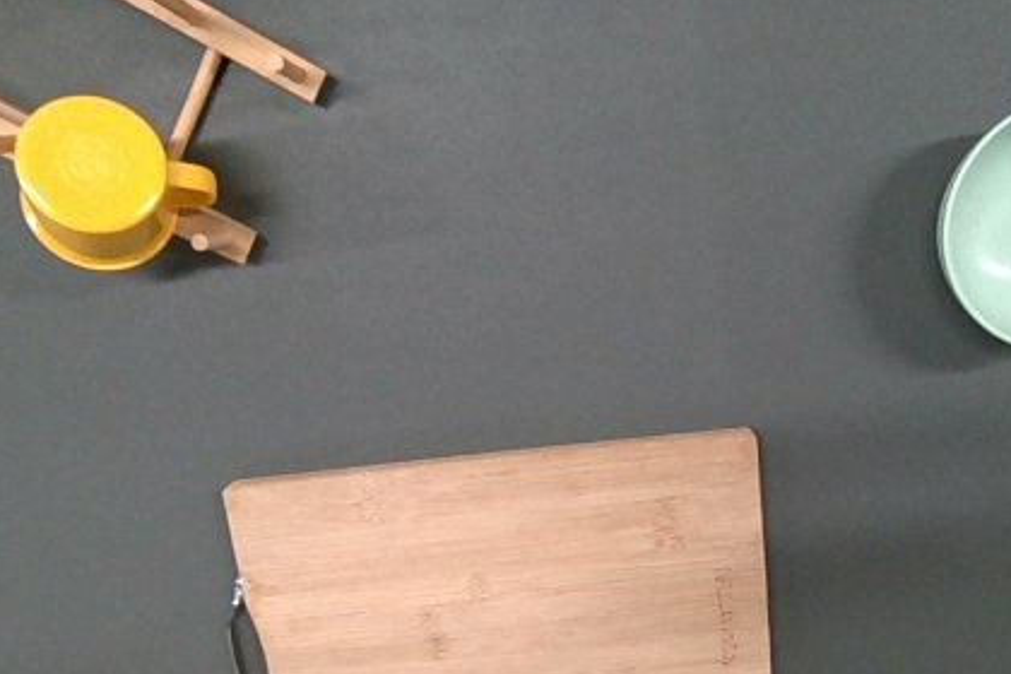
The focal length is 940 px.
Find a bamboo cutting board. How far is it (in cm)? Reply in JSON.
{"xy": [518, 624], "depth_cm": 59.7}
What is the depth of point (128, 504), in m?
0.595
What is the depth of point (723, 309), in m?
0.560
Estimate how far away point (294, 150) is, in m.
0.541
